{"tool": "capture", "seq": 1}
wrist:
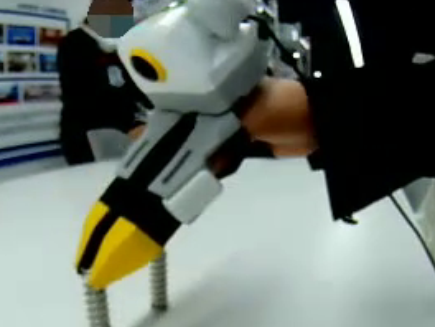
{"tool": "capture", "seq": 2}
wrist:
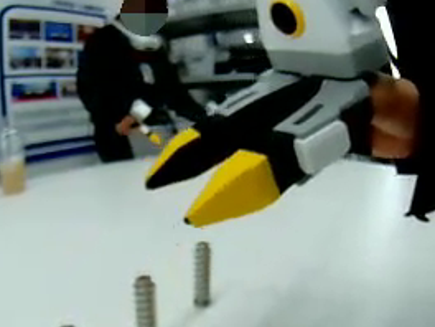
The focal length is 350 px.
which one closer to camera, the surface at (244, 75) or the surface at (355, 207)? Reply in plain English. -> In the depth comparison of the surface at (244, 75) and the surface at (355, 207), the closer one is the surface at (355, 207).
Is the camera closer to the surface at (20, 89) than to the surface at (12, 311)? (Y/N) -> N
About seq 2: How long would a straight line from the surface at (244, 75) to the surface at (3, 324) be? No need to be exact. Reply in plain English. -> The distance separating the surface at (244, 75) and the surface at (3, 324) is roughly 249 centimeters.
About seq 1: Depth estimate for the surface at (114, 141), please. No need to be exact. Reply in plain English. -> Measured from the camera, the surface at (114, 141) is 147 centimeters away.
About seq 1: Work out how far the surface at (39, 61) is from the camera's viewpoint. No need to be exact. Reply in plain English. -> The camera sees the surface at (39, 61) at a depth of 240 centimeters.
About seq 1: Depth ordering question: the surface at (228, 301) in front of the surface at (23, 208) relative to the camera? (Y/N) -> Y
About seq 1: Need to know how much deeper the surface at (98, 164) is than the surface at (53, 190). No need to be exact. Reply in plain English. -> With the surface at (53, 190) set to zero depth, the surface at (98, 164) sits at 49 centimeters.
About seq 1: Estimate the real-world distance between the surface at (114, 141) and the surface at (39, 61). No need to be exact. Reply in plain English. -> The real-world distance between the surface at (114, 141) and the surface at (39, 61) is approximately 148 centimeters.
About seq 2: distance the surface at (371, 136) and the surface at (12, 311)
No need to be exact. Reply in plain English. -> A string stretched from the surface at (371, 136) to the surface at (12, 311) would measure 35 centimeters.
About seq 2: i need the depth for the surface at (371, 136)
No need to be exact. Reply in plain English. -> The surface at (371, 136) is at a depth of 25 centimeters.
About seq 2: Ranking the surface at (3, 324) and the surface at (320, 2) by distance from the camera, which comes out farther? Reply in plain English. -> In terms of distance to the camera, between the surface at (3, 324) and the surface at (320, 2) the larger belongs to the surface at (3, 324).
